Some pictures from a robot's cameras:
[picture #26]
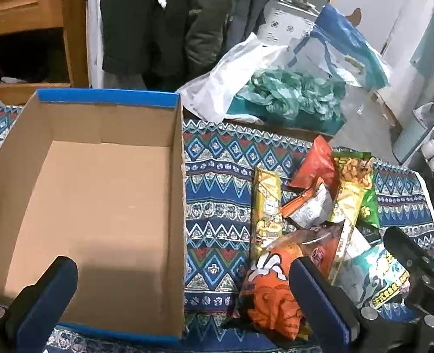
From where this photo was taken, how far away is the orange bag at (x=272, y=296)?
23.0 centimetres.

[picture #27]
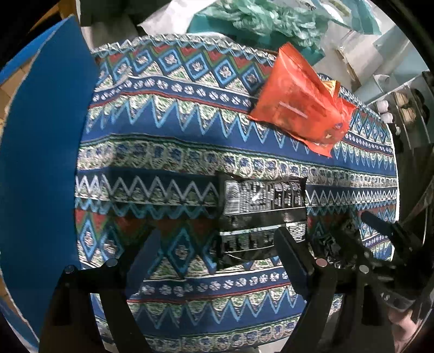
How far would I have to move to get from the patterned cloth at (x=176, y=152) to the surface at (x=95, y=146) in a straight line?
~9.0 centimetres

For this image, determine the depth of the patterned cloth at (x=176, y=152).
Close to 15.1 centimetres.

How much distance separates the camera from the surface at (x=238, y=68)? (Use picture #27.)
The camera is 17.9 centimetres from the surface at (x=238, y=68).

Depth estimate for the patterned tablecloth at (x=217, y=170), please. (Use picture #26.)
Its depth is about 40.3 centimetres.

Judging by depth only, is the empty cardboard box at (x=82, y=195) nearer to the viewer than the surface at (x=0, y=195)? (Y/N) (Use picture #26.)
N

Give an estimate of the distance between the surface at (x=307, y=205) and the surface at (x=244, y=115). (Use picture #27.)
I get 13.9 centimetres.

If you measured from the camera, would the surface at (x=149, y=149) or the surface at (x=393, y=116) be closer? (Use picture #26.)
Pretty sure it's the surface at (x=149, y=149).

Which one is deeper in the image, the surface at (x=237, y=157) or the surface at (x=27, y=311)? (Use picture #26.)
The surface at (x=237, y=157) is the farther one.

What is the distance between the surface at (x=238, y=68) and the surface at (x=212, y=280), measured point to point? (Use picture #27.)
25.3 centimetres

